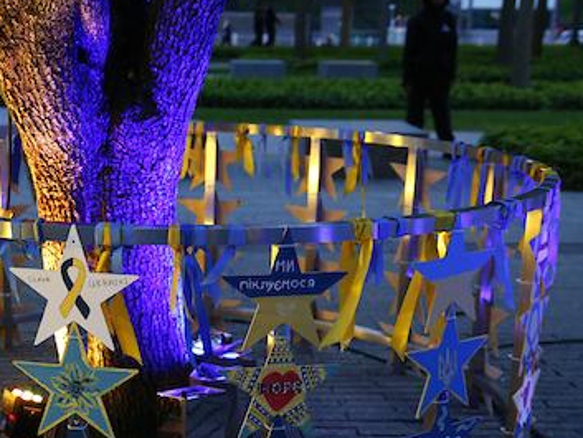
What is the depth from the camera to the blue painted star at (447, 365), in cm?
391.2
